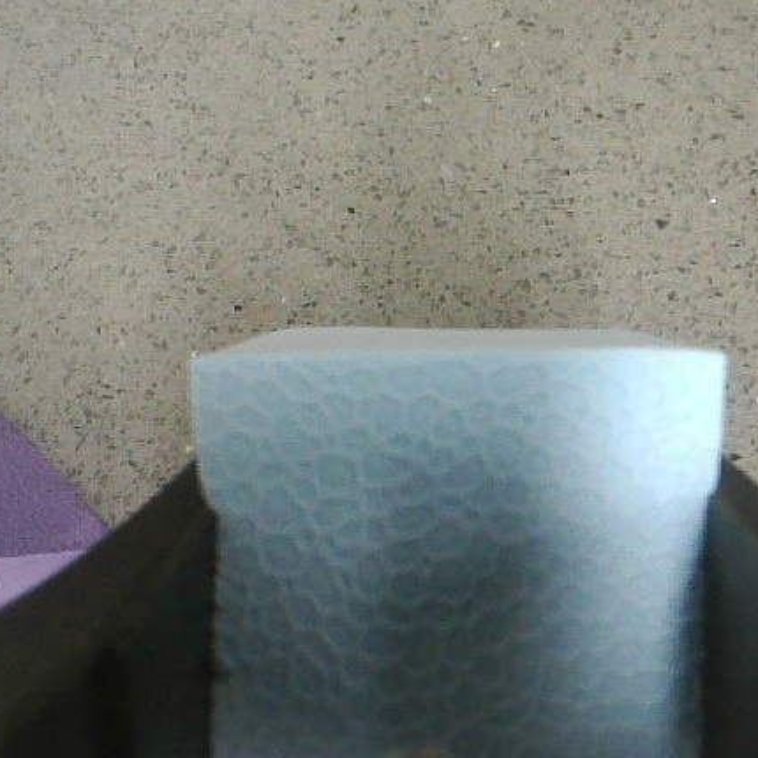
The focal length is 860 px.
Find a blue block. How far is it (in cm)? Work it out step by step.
Location: (460, 512)
Edge pixels: (219, 543), (700, 543)
Apparent span = 700 − 219 = 481 px
True span ≈ 5.3 cm
Depth = focal length × true span / apparent span = 860 × 5.3 / 481 = 9.5 cm
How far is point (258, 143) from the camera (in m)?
0.279
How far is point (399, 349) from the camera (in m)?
0.094
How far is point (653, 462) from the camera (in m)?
0.096
